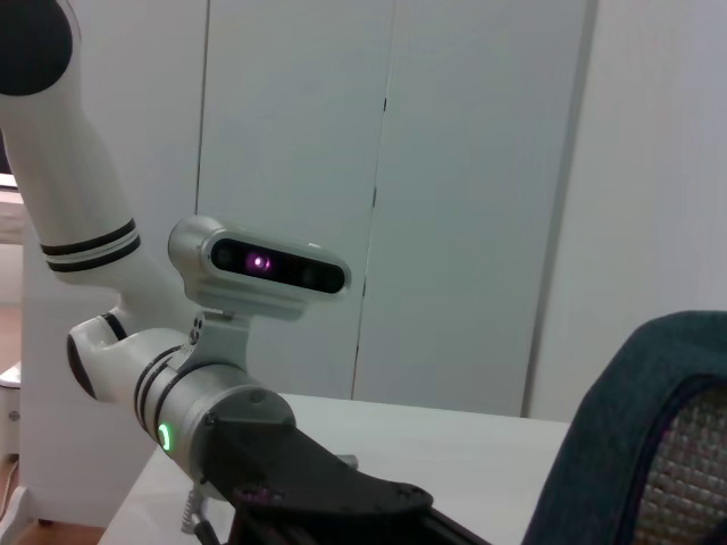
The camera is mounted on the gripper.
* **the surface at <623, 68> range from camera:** 1.08 m
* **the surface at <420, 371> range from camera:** 1.38 m
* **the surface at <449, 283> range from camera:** 1.33 m
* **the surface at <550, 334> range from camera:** 1.28 m
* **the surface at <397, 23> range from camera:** 1.25 m
